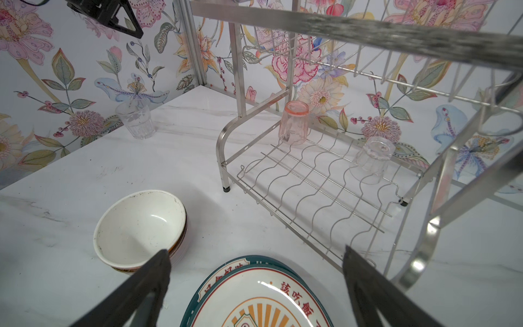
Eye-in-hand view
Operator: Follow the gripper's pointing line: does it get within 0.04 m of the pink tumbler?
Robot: no
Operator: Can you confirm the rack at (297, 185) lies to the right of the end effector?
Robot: yes
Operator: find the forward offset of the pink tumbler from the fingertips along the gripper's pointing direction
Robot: 0.337 m
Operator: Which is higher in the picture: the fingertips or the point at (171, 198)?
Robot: the point at (171, 198)
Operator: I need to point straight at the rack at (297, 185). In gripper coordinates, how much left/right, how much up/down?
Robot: right 0.104 m, then down 0.166 m
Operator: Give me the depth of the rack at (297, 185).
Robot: 0.430 m
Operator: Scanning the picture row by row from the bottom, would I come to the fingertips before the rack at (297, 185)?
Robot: yes
